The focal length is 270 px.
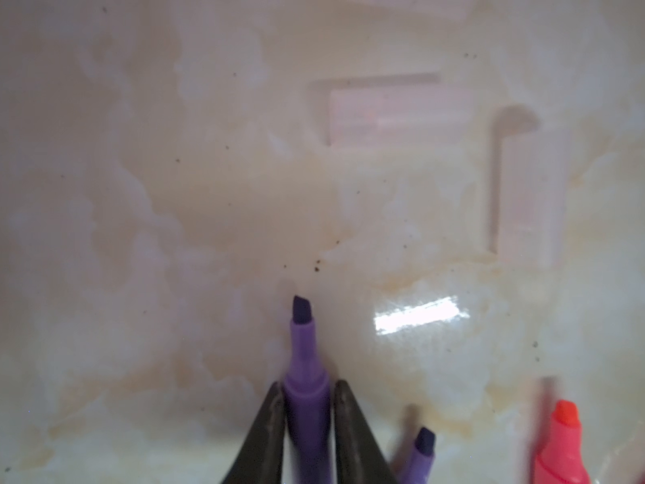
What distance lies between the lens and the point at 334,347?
9.4 cm

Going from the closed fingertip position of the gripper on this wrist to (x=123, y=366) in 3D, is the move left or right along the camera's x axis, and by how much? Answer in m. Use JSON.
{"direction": "left", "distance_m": 0.064}

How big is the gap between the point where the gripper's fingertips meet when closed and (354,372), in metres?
0.02

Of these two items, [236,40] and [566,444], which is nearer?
[236,40]

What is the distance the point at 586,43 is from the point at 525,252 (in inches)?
2.31

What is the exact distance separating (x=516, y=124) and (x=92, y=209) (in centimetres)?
13.1

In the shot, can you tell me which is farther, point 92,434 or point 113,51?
point 92,434

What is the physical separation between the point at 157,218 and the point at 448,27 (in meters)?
0.10

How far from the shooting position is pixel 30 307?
83 mm

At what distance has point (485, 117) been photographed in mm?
83

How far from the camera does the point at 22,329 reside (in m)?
0.08

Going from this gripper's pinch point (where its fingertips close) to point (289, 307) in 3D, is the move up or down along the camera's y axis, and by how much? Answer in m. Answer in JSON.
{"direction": "up", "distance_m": 0.029}

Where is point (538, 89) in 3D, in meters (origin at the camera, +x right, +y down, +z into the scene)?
(0.064, -0.042, 0.083)

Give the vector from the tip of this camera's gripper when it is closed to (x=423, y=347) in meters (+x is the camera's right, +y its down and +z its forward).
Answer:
(0.040, -0.016, 0.001)

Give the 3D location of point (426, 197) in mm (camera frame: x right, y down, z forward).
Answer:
(32, -13, 87)

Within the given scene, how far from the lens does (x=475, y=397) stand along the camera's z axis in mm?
102

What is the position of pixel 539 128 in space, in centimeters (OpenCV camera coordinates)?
(6.6, -3.2, 8.5)

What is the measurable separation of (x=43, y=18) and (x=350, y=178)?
9.3 centimetres

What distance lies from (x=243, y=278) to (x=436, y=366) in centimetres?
7.3

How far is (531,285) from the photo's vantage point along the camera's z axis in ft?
0.31

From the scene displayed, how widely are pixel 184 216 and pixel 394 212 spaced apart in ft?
0.21

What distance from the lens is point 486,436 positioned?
10.5cm

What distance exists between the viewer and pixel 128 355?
8.9 cm

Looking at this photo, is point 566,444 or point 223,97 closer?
point 223,97

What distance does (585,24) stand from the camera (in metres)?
0.08
